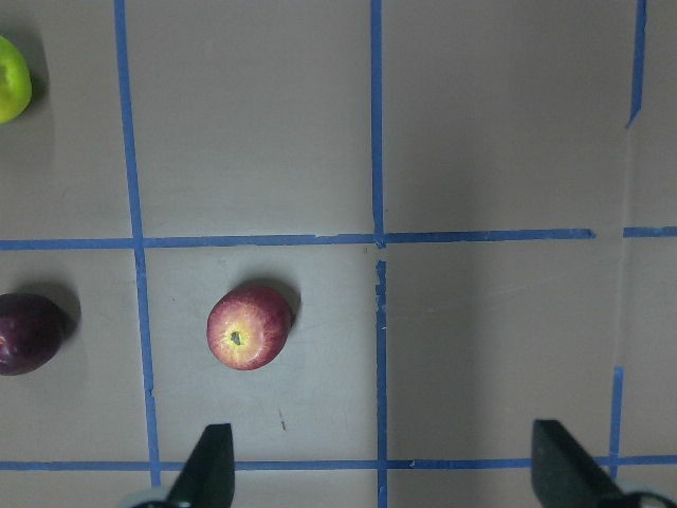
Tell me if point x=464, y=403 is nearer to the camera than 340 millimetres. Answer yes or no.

No

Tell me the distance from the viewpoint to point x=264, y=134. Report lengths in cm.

47.0 centimetres

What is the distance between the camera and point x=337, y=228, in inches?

19.0 inches

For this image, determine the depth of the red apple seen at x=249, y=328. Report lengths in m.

0.433 metres

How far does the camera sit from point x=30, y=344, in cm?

44.2 centimetres

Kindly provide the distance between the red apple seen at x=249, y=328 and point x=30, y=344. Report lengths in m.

0.200 metres

